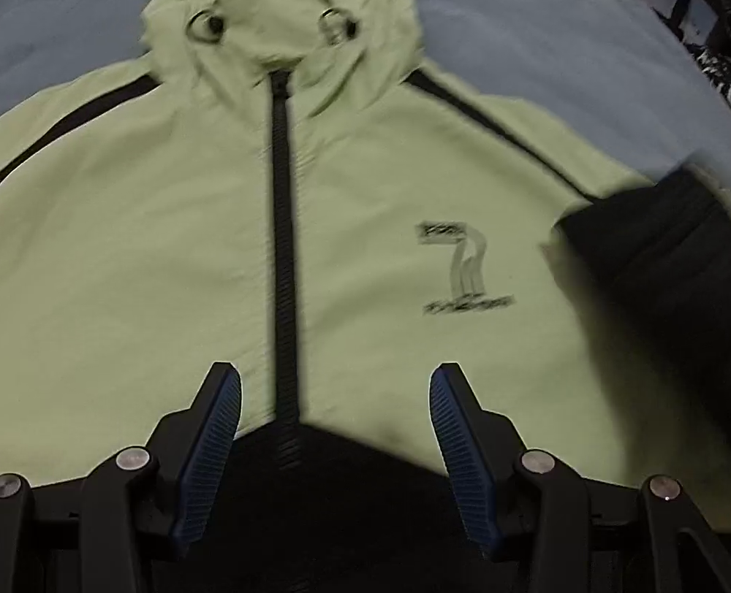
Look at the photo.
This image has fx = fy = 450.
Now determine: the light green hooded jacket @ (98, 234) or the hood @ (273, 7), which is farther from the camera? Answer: The hood.
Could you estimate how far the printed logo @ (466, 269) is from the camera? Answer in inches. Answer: Approximately 9.8 inches.
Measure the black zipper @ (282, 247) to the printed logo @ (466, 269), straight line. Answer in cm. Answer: Approximately 10.3 centimetres.
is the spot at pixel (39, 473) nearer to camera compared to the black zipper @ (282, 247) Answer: Yep.
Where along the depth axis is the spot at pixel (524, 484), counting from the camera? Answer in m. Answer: Approximately 0.073 metres.
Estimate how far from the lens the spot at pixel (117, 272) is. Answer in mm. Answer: Approximately 210 millimetres.
